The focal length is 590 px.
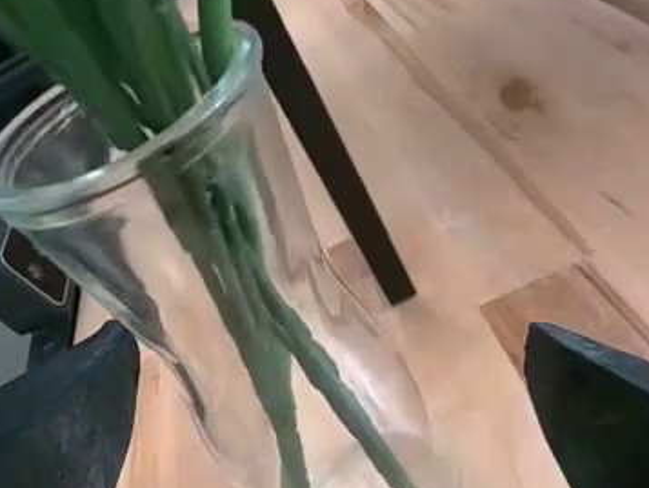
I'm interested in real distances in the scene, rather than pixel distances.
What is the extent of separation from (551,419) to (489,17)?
30.9cm

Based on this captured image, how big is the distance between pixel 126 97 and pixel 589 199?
193mm

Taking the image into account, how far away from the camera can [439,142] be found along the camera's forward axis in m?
0.29

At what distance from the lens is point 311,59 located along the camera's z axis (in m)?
0.42

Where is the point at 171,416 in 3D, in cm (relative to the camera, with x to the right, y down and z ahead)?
(-6.5, 7.3, 24.5)

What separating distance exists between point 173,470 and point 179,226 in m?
0.17

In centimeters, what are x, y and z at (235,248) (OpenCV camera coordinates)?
(-1.5, 0.1, 9.7)

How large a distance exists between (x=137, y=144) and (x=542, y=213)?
7.21 inches

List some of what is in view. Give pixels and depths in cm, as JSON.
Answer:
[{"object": "tabletop", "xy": [640, 135], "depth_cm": 23.9}]

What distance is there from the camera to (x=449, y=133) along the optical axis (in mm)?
294

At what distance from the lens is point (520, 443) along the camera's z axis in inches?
6.91

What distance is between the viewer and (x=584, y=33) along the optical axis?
0.30 metres

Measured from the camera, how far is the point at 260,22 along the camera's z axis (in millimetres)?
150

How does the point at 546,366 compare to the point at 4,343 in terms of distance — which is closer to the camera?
the point at 546,366

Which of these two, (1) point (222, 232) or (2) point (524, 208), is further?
(2) point (524, 208)

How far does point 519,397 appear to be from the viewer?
18.5cm

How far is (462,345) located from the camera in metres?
0.21

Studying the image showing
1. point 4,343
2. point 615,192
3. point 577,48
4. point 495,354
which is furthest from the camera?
point 4,343
